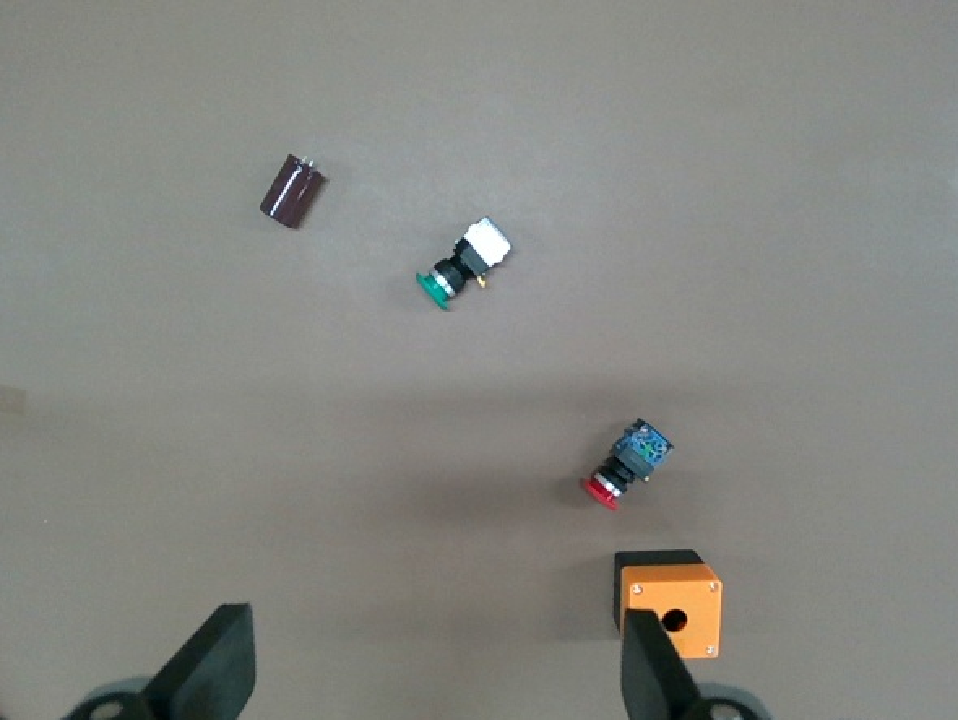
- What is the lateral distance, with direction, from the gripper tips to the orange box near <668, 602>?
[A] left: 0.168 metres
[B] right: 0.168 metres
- [B]
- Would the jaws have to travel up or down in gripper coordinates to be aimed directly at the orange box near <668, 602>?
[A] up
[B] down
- [B]
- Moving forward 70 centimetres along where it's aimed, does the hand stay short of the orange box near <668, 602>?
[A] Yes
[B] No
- [B]
